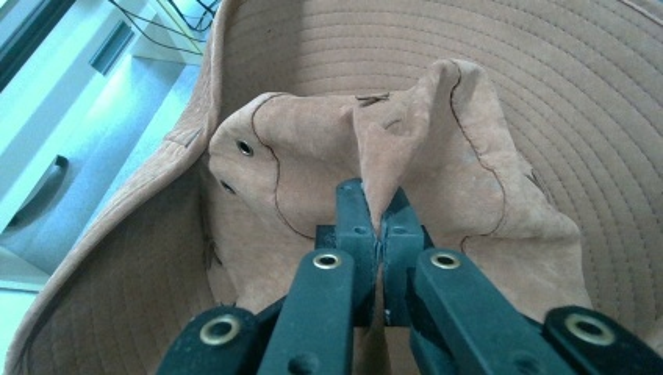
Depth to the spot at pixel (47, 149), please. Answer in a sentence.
Measured from the camera, the spot at pixel (47, 149) is 118 cm away.
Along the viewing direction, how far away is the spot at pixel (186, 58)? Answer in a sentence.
The camera is separated from the spot at pixel (186, 58) by 164 cm.
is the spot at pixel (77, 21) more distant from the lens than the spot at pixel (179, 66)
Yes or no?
no
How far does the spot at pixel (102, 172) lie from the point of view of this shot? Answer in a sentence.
From the viewpoint of this photo, the spot at pixel (102, 172) is 155 cm away.
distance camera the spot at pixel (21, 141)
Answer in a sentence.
Measured from the camera, the spot at pixel (21, 141) is 110 cm away.
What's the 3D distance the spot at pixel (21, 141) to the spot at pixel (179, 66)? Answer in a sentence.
The actual distance between the spot at pixel (21, 141) and the spot at pixel (179, 66) is close to 79 cm.
